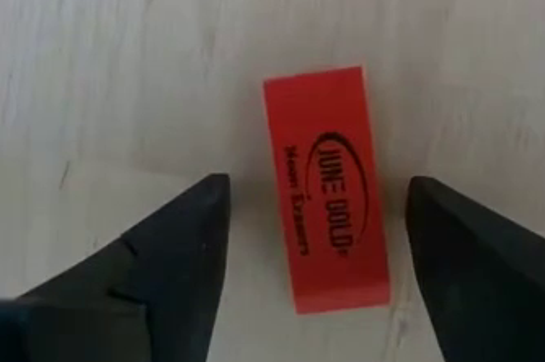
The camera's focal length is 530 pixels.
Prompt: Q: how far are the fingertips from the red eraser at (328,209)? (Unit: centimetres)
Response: 1.0 cm.

